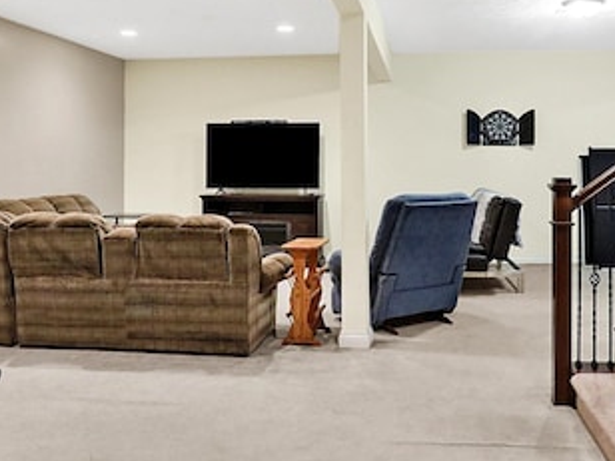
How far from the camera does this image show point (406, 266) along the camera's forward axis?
4.49 m

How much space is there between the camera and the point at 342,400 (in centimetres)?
335

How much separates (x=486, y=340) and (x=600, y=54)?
4.79 meters

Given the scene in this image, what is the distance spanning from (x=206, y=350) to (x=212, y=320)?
209mm

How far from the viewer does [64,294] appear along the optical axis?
4270mm

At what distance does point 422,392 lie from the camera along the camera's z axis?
3.42 meters

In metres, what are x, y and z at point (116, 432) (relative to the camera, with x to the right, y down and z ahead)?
(-0.83, 0.88, 3.04)

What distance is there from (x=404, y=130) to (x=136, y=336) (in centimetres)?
469

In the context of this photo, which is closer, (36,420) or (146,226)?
(36,420)

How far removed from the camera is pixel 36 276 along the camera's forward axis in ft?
14.1

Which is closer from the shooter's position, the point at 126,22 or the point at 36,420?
the point at 36,420

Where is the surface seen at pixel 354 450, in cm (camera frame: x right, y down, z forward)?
(20, 90, 277)

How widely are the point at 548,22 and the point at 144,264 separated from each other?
4.47 metres

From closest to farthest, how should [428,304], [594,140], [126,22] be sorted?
[428,304] → [126,22] → [594,140]

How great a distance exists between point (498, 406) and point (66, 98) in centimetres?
590

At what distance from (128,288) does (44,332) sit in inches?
26.6

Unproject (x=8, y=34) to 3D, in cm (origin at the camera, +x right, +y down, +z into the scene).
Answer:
(-286, -190, 626)

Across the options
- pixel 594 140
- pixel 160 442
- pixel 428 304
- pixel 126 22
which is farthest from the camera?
pixel 594 140

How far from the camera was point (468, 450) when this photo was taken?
8.91 ft

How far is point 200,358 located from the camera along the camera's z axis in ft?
13.5

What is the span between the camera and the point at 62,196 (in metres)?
6.89

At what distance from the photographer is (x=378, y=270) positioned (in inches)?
175
